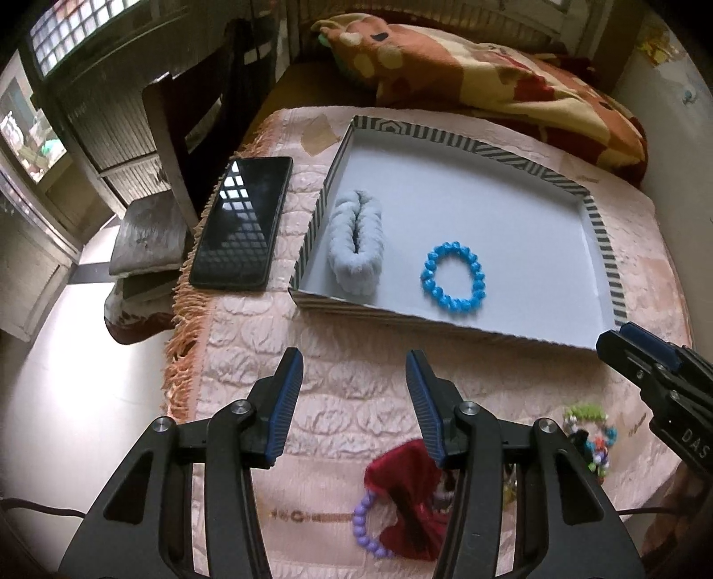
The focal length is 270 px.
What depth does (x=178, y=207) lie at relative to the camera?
580 millimetres

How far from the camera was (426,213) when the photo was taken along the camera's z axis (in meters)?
0.25

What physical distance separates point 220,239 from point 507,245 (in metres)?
0.27

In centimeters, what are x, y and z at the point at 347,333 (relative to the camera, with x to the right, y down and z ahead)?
(-0.4, 3.1, 20.3)

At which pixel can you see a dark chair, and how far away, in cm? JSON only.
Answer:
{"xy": [178, 134], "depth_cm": 24.9}

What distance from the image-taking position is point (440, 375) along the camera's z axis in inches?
7.59

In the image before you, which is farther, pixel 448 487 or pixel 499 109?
pixel 499 109

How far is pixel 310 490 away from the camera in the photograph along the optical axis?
0.512 ft

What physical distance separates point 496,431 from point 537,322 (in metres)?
0.19

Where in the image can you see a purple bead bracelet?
(363, 528)

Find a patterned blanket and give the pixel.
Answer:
[490,71]

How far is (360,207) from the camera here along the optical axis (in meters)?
0.20

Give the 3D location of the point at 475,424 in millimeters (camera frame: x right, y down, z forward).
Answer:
(36, 39, 68)

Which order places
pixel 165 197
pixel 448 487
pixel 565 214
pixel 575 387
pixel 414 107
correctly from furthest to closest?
pixel 165 197 → pixel 414 107 → pixel 565 214 → pixel 575 387 → pixel 448 487

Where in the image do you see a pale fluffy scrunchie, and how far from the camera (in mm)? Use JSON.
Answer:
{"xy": [357, 247], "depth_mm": 184}

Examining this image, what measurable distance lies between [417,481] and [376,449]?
0.147 feet

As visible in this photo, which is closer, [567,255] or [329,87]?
[567,255]

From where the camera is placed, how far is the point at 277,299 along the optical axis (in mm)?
211

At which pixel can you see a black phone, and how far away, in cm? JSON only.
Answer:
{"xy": [243, 221], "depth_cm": 23.4}

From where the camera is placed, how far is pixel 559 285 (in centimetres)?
22.5

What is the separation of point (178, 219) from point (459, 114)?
2.096ft

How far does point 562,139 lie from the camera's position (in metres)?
0.30

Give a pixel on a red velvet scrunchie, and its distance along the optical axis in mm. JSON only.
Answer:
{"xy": [403, 481], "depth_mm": 133}
